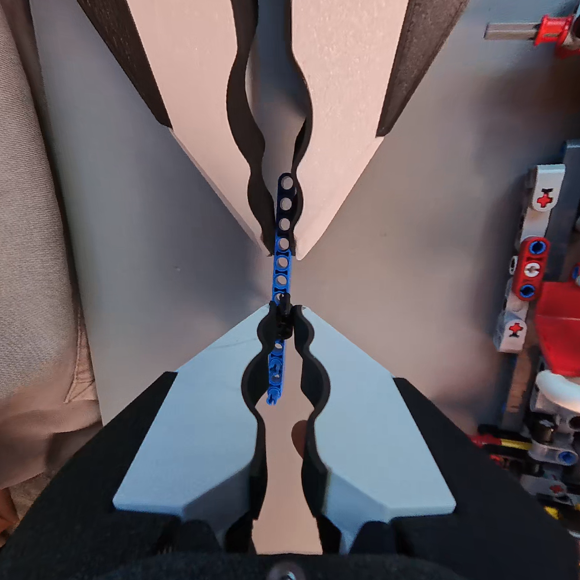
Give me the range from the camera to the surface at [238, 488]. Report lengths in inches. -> I'd say 2.5 inches.
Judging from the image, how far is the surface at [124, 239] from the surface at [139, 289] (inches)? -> The distance is about 1.2 inches.
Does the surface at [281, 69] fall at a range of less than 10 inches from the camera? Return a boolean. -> true
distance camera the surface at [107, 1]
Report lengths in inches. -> The camera is 3.6 inches from the surface at [107, 1].
